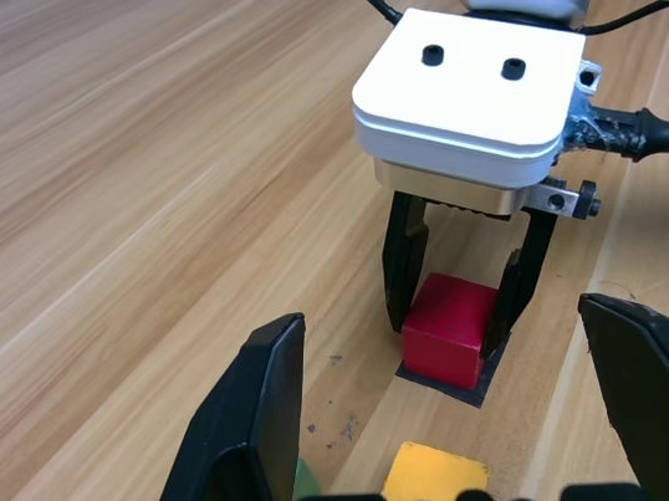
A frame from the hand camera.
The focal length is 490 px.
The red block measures 41 millimeters across.
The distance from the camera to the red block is 253 millimeters.
